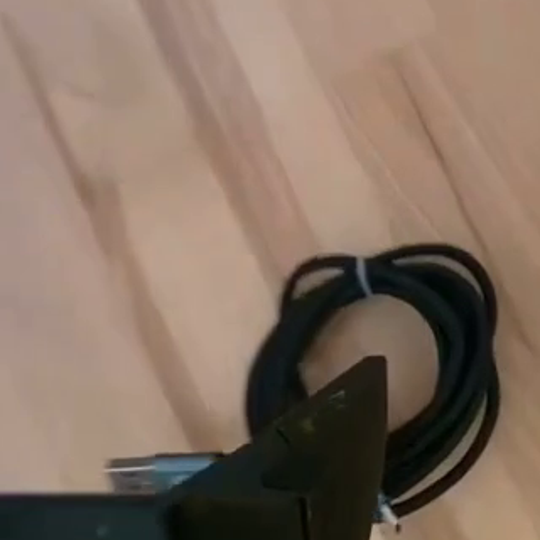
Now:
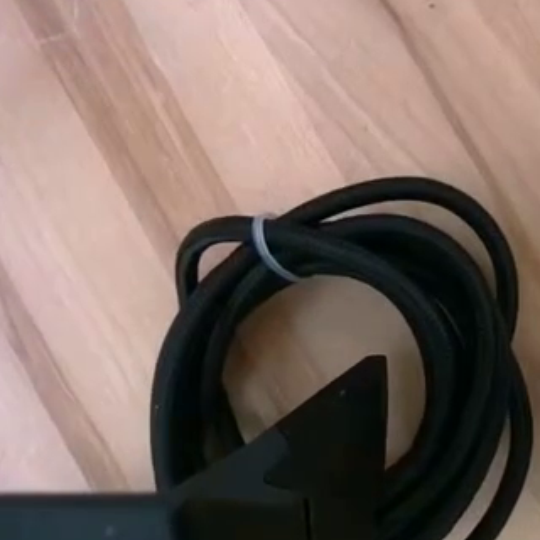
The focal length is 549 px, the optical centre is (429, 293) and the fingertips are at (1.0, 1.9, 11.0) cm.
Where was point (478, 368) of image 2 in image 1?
[470, 358]
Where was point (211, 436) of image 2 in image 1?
[284, 401]
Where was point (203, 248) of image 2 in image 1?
[309, 273]
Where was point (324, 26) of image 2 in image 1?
[388, 141]
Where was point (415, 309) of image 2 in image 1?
[435, 321]
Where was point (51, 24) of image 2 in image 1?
[204, 116]
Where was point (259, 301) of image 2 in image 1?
[334, 311]
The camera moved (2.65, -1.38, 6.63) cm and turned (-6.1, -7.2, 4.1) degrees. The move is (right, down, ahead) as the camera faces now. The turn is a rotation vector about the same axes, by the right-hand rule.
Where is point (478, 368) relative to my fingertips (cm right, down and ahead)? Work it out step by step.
Same point in image 1: (470, 358)
Lens distortion: small
Without the rotation = (470, 358) rotated by (6.1, 7.2, -4.1) degrees = (542, 294)
Disparity in y = 294 − 368 = -74 px
Pixels from centre = 294 − 293 = 1 px
Depth = (focal length × move down − pixels from centre × move ahead) / disparity = (549 × (-1.38) − 1 × 6.63) / (-74) = (-757.62 − 6.63) / (-74) = -764.25 / (-74) = 10.3 cm
Right of the camera = (x − centre x) × depth / focal length = (478 − 429) × 10.3 / 549 = 0.9 cm
Down from the camera = (y − centre y) × depth / focal length = (368 − 293) × 10.3 / 549 = 1.4 cm
Offset = (right, down, depth) − fingertips = (0.9, 1.4, 10.3) − (1.0, 1.9, 11.0) = (-0.1, -0.5, -0.7) cm
Between the fingers? yes
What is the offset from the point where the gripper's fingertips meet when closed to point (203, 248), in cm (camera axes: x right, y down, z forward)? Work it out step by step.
Same point in image 1: (309, 273)
Lens distortion: small
Without the rotation = (309, 273) rotated by (6.1, 7.2, -4.1) degrees = (376, 221)
Disparity in x = 376 − 203 = 173 px
Pixels from centre = 376 − 429 = -53 px
Depth = (focal length × move right − pixels from centre × move ahead) / disparity = (549 × 2.65 − (-53) × 6.63) / 173 = (1454.85 − (-351.39)) / 173 = 1806.24 / 173 = 10.4 cm
Right of the camera = (x − centre x) × depth / focal length = (203 − 429) × 10.4 / 549 = -4.3 cm
Down from the camera = (y − centre y) × depth / focal length = (248 − 293) × 10.4 / 549 = -0.9 cm
Offset = (right, down, depth) − fingertips = (-4.3, -0.9, 10.4) − (1.0, 1.9, 11.0) = (-5.3, -2.8, -0.6) cm
Between the fingers? no
